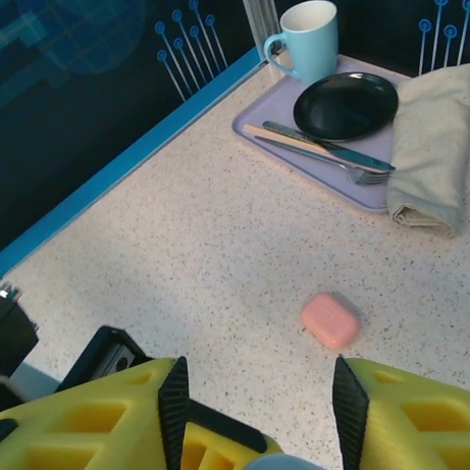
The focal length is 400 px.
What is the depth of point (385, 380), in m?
0.077
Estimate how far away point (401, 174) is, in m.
0.488
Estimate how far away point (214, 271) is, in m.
0.505
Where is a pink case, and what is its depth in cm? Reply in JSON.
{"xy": [330, 320], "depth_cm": 40.9}
